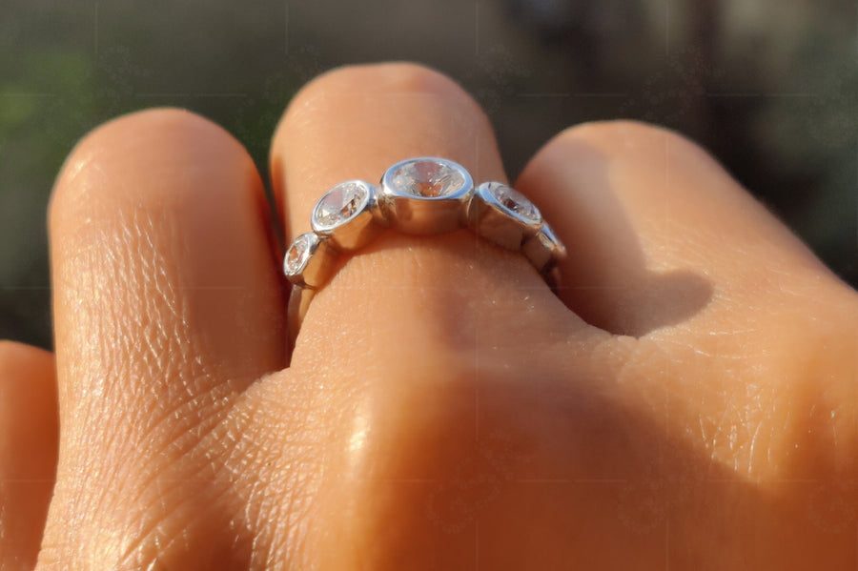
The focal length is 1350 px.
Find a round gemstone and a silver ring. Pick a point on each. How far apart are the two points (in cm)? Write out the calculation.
Round gemstone: at (428, 178), depth ≈ 9.8 cm
Silver ring: at (413, 214), depth ≈ 9.6 cm
Difference in the image plane ≈ 0.3 cm
Depth difference = 9.8 - 9.6 = 0.2 cm
Distance = sqrt(difference in the image plane^2 + depth difference^2) = sqrt(0.3^2 + 0.2^2) = 0.4 cm
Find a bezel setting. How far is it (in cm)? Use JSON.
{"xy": [426, 195], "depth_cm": 9.6}
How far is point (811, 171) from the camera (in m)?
0.143
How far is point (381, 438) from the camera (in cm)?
8.2
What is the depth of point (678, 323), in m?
0.095
